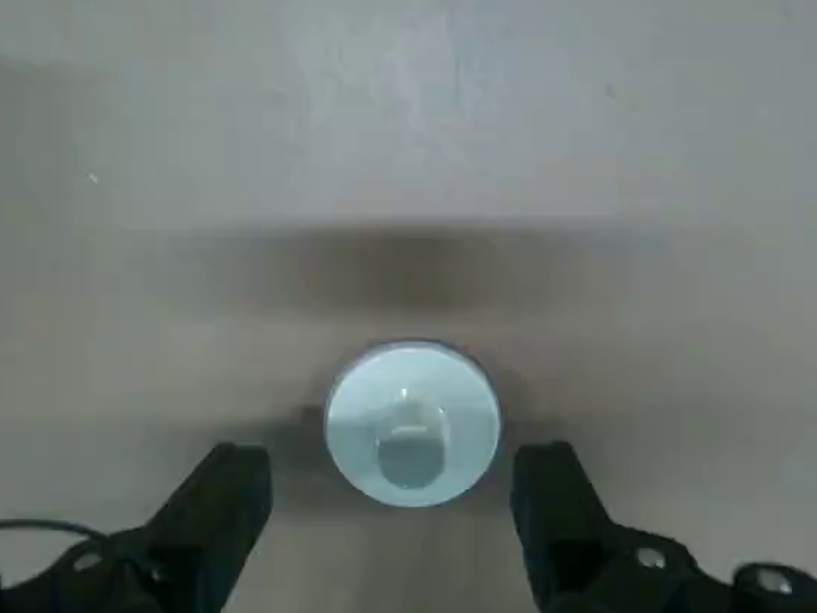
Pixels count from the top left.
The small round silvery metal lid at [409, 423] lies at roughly 19.1 centimetres from the camera.
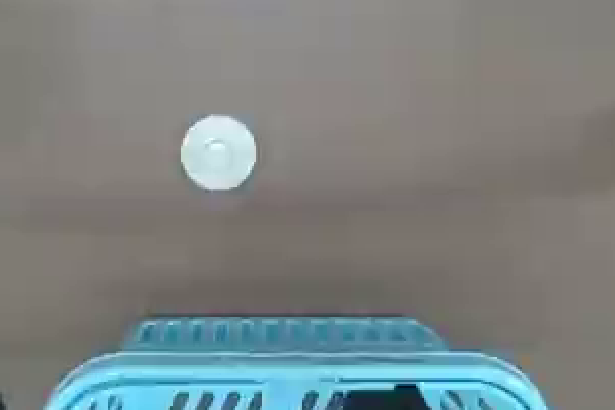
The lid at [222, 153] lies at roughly 63.0 centimetres from the camera.
